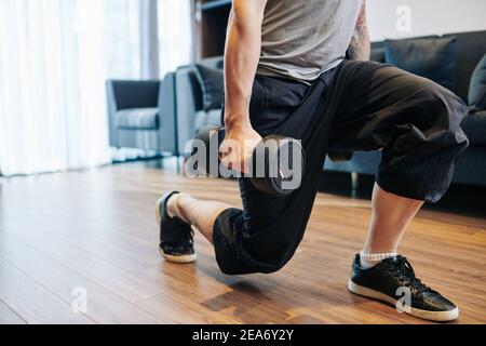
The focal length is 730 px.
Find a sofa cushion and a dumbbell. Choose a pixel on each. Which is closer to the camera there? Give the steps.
Sofa cushion: at (424, 57), depth ≈ 380.0 cm
Dumbbell: at (265, 160), depth ≈ 175.0 cm
Depths: 175.0 < 380.0
Closer: dumbbell
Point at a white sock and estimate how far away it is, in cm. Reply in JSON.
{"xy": [374, 258], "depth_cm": 203.7}
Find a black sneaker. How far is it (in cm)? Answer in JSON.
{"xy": [401, 290], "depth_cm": 195.0}
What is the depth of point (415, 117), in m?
1.880
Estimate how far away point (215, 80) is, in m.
4.450
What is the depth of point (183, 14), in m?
6.255
